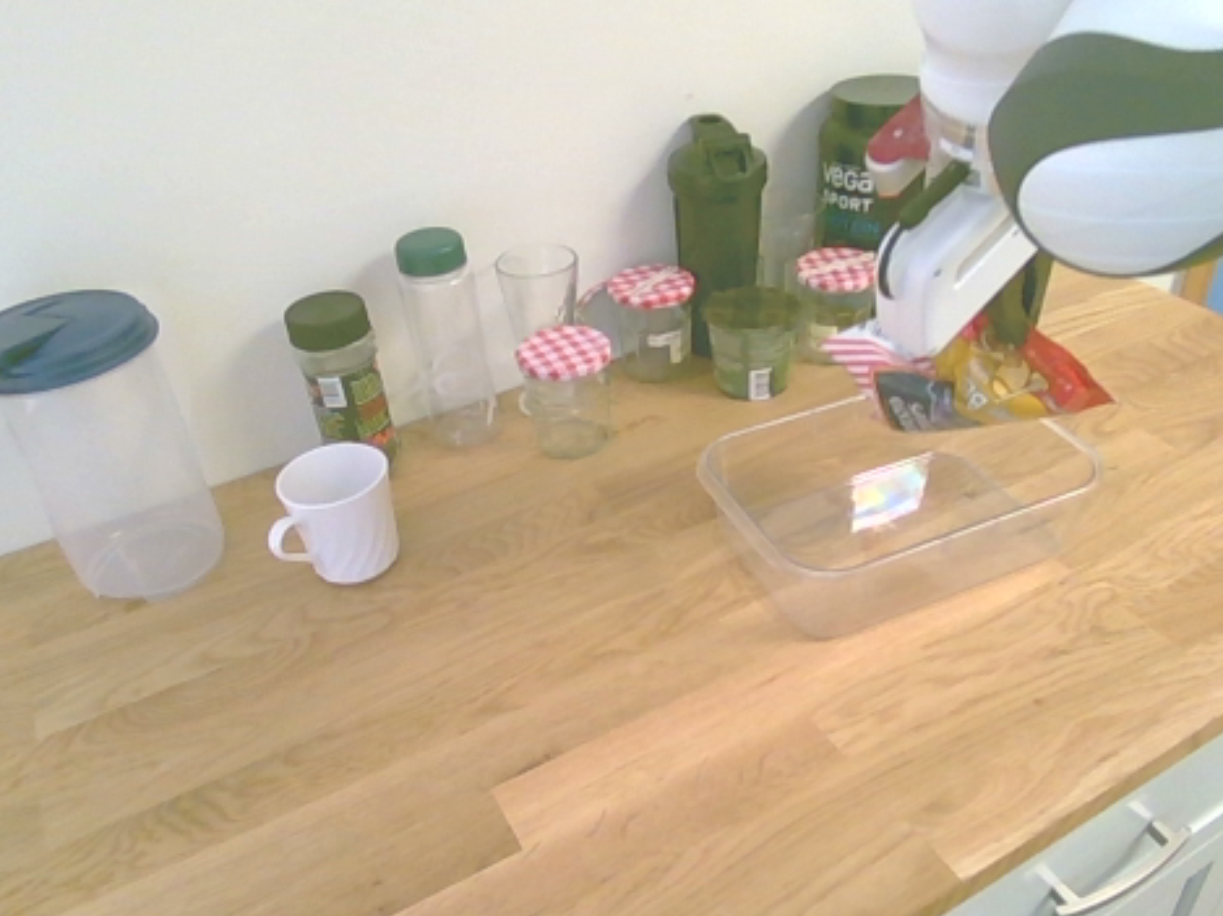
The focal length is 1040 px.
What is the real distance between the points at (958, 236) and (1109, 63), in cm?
17.5
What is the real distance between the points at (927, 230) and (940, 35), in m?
0.096
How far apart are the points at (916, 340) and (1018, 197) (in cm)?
16.8
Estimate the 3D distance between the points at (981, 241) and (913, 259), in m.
0.048
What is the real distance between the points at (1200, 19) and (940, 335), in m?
0.233
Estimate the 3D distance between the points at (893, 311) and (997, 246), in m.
0.064
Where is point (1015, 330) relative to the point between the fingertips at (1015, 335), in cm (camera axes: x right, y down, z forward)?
-1.0, 0.1, -2.6
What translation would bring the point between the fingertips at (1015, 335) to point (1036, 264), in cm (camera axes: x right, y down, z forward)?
-1.1, -3.1, -6.4
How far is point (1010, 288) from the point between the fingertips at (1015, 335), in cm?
7.7
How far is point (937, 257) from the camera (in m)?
0.511
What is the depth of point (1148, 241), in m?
0.364
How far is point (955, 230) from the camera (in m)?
0.511
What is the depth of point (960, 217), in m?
0.513
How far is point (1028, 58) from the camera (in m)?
0.442
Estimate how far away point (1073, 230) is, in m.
0.375
